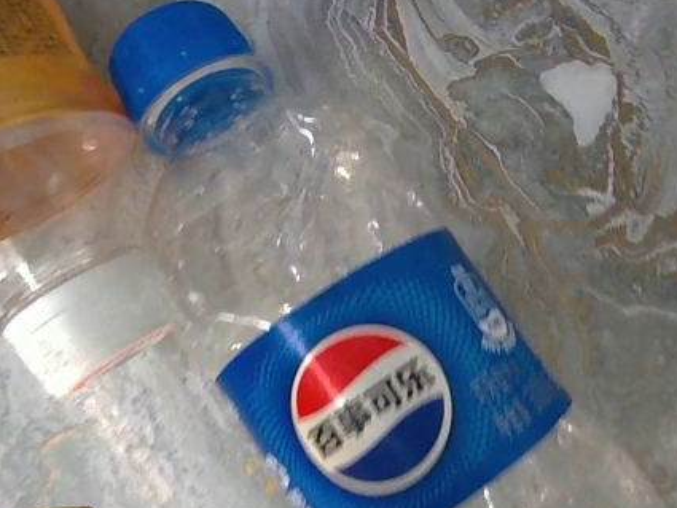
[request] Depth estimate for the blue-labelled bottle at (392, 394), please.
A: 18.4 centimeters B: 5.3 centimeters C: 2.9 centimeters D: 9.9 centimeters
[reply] D: 9.9 centimeters
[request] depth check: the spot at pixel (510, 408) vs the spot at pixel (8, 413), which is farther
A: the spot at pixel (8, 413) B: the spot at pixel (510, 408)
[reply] A: the spot at pixel (8, 413)
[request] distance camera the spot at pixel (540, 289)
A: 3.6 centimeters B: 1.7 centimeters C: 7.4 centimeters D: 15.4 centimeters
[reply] D: 15.4 centimeters
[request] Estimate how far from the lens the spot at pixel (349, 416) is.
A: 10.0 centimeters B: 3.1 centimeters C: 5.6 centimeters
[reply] A: 10.0 centimeters
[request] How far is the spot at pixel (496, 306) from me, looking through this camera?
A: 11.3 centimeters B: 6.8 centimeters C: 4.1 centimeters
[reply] A: 11.3 centimeters
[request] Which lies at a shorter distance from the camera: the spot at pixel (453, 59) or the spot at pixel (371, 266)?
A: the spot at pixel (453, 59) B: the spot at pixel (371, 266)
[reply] B: the spot at pixel (371, 266)
